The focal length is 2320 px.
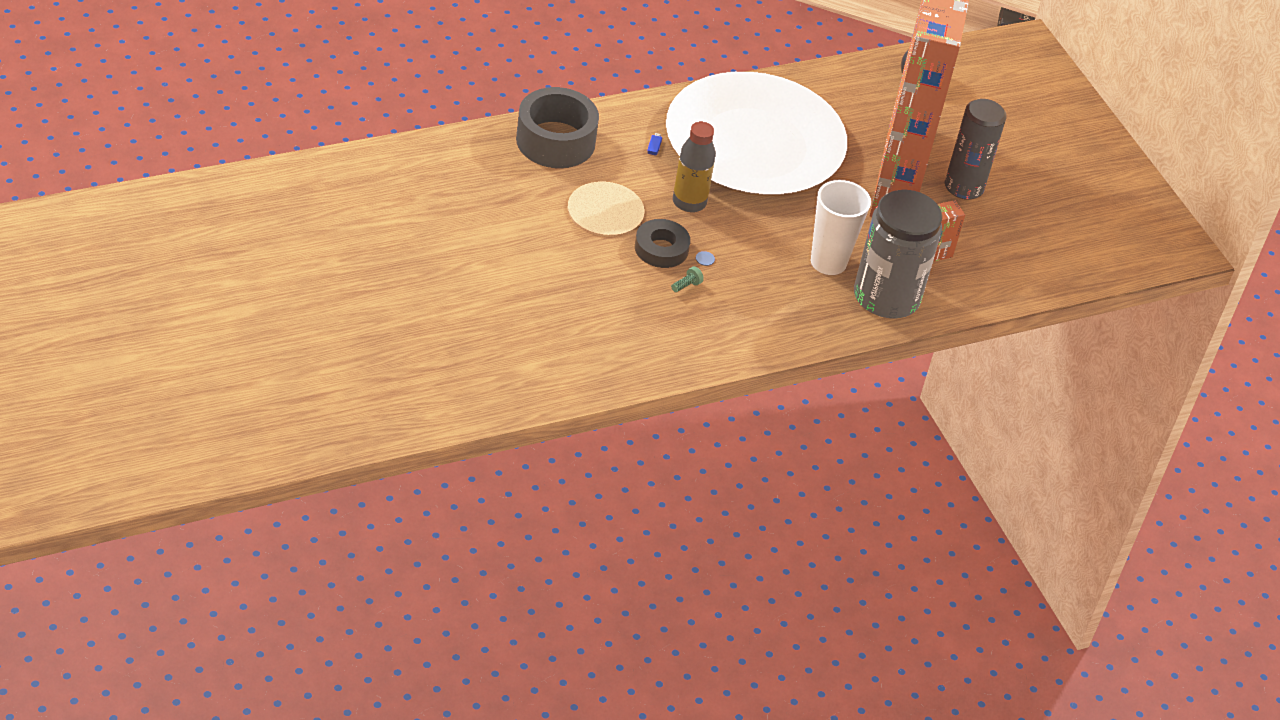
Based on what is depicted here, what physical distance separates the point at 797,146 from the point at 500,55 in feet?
4.757

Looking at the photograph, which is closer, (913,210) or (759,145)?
(913,210)

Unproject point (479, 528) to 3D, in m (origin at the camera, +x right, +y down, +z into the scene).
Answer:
(-0.250, 0.262, 3.607)

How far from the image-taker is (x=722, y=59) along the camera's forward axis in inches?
175.47

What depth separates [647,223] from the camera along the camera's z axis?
2894 millimetres

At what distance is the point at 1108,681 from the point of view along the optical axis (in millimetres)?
3547

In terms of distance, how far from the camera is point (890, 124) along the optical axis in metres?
3.043

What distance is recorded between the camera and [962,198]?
118.76 inches

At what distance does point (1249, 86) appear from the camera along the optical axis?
288.2 centimetres

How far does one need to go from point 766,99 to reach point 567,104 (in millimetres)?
278

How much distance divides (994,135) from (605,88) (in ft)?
5.004

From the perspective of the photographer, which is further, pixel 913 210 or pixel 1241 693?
pixel 1241 693

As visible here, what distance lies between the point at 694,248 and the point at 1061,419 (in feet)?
2.763

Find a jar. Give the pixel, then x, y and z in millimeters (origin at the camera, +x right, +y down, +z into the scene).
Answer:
(898, 254), at (309, -126, 2770)

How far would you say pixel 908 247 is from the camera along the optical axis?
2.760m

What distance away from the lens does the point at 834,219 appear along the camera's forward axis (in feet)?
9.245

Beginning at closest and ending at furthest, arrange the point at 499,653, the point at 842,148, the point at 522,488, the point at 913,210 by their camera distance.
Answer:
the point at 913,210, the point at 842,148, the point at 499,653, the point at 522,488

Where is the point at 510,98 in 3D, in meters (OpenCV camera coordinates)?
(-0.240, -0.485, 4.307)
